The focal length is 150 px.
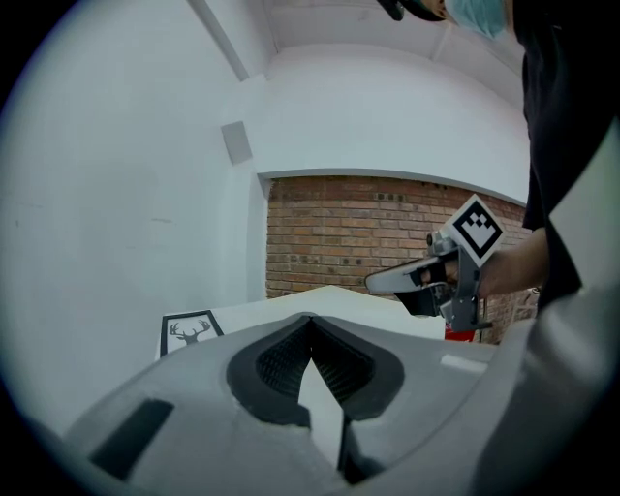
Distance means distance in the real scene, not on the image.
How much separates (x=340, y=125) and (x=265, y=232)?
81.5 cm

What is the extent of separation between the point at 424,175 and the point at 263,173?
3.170ft

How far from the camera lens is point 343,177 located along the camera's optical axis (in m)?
0.876

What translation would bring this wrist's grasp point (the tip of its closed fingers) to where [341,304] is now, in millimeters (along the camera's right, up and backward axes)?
(122, -192, -465)

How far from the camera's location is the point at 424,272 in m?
0.144

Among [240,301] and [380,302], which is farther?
[240,301]

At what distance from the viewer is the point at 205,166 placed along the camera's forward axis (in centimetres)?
56.5

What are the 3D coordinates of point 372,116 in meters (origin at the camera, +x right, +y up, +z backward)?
(0.387, 0.805, -0.691)

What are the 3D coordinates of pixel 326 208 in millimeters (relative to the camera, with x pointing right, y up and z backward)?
(104, 231, -888)

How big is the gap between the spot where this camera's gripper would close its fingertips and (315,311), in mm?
440

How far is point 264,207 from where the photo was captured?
92.0 centimetres

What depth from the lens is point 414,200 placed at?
813mm

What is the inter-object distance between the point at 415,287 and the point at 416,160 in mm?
907

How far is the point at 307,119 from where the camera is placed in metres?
0.743

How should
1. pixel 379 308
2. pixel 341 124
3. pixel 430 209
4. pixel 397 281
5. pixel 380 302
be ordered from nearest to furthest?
pixel 397 281 → pixel 379 308 → pixel 380 302 → pixel 341 124 → pixel 430 209

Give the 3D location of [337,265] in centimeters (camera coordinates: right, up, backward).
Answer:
(16.6, -12.3, -87.1)

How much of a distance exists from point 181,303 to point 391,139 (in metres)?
1.349

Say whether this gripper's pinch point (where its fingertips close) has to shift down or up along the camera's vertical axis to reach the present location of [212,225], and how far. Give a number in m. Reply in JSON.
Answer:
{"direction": "up", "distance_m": 0.158}

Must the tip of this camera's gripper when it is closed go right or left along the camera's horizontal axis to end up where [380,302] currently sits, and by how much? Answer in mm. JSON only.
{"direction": "right", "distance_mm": 304}

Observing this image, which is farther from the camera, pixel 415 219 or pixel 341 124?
pixel 415 219

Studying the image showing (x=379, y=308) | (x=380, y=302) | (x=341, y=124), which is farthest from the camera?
(x=341, y=124)

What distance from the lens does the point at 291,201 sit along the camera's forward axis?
919 millimetres

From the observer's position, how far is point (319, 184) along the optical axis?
89.7 cm

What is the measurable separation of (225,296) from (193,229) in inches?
16.65

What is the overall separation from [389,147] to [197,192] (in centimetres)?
103.2

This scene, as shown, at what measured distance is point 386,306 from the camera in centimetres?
54.8
